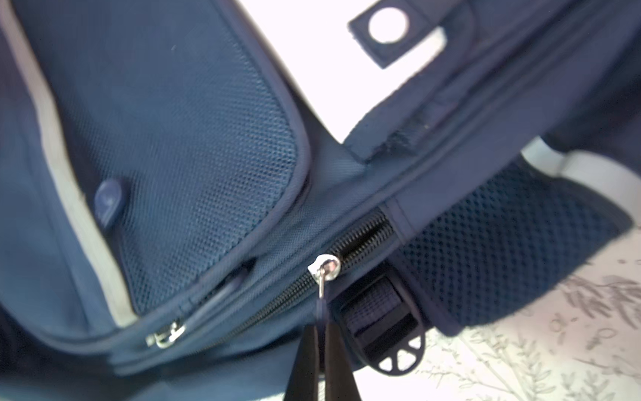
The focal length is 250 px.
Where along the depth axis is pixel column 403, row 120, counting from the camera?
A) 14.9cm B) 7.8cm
B
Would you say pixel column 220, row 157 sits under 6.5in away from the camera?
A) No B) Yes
B
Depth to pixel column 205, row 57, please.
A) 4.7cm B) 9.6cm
B
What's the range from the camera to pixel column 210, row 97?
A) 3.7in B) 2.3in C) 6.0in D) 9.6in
A
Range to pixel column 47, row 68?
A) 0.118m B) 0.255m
A
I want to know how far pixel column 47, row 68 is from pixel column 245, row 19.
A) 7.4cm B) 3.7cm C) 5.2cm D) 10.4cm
D
